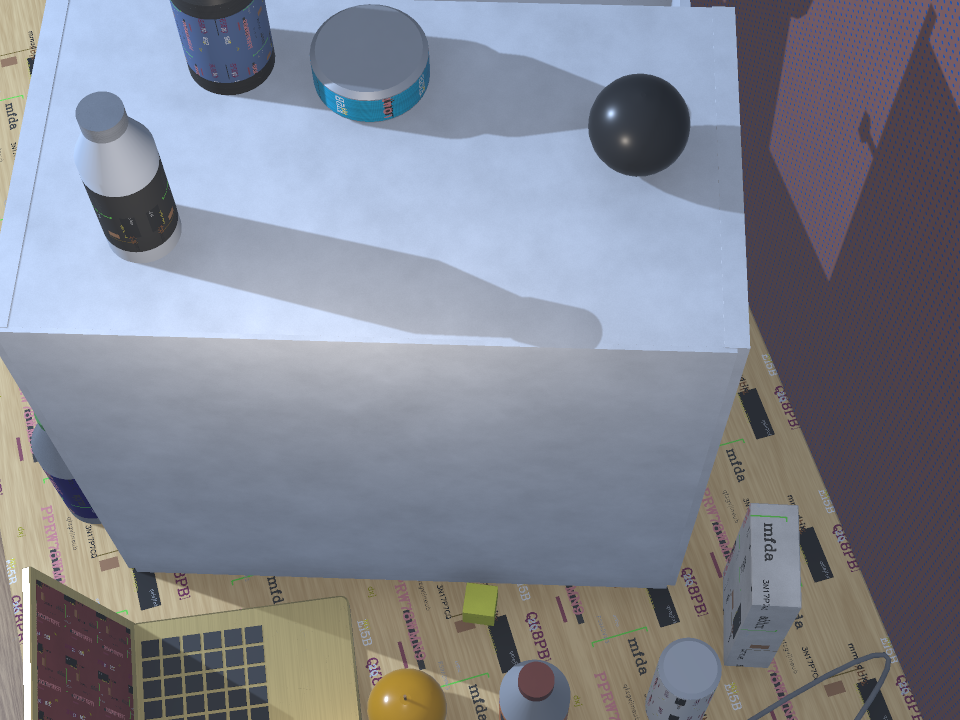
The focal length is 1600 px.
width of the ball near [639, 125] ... 0.2 ft
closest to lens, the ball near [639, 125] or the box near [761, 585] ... the ball
